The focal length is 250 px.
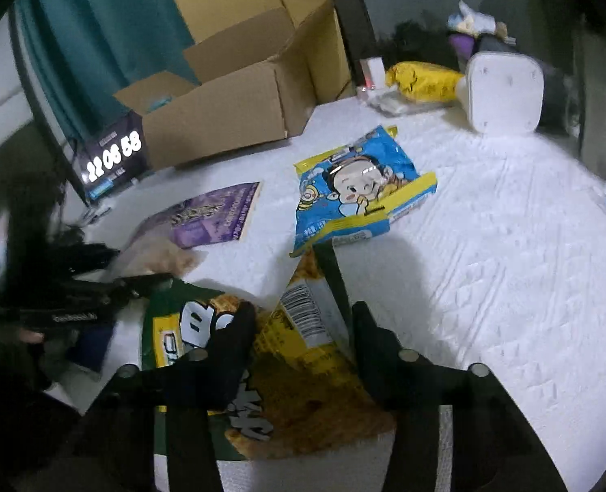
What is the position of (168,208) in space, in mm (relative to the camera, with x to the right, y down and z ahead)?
(-183, -50, 303)

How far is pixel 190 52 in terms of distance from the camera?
409 millimetres

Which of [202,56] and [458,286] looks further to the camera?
[202,56]

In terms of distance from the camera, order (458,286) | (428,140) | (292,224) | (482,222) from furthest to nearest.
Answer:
1. (428,140)
2. (292,224)
3. (482,222)
4. (458,286)

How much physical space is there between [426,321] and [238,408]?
0.328 feet

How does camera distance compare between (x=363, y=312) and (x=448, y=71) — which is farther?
(x=448, y=71)

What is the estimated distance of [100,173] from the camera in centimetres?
45.5

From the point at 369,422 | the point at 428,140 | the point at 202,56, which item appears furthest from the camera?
the point at 202,56

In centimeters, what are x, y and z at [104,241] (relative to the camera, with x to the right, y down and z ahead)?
(-32.1, -0.5, 31.0)

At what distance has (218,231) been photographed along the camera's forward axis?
218 millimetres

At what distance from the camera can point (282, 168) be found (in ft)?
0.924

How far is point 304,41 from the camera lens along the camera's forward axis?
309mm

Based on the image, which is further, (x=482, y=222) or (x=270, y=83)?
(x=270, y=83)

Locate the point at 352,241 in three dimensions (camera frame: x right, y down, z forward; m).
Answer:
(0.033, -0.003, 0.162)

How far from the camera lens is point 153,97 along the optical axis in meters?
0.378

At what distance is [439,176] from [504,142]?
118 millimetres

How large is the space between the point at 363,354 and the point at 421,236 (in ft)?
0.321

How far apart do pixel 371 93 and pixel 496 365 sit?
1.370 ft

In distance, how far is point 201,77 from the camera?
0.472 metres

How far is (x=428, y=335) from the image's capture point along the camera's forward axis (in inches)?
4.20

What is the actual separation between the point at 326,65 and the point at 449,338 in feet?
1.731

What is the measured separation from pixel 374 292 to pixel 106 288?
0.180m

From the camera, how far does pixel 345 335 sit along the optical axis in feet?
0.324
